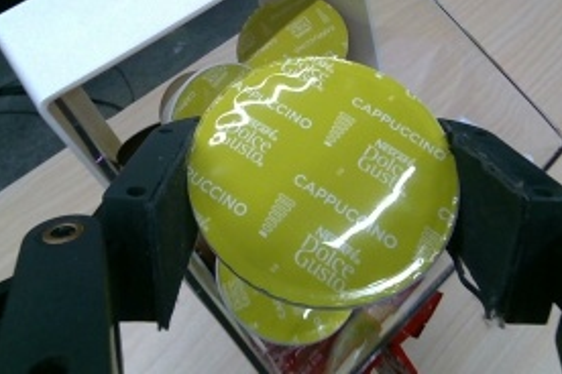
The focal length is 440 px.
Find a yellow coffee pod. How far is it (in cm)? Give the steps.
Location: (324, 175)
Edges: (188, 182), (457, 182)
Apparent size = 457 - 188 = 269 px
Real size ≈ 5.2 cm
Depth = focal length · real size / apparent size = 440 · 5.2 / 269 = 8.5 cm
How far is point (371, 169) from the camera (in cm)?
8.3
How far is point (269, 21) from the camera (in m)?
0.211
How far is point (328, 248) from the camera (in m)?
0.077
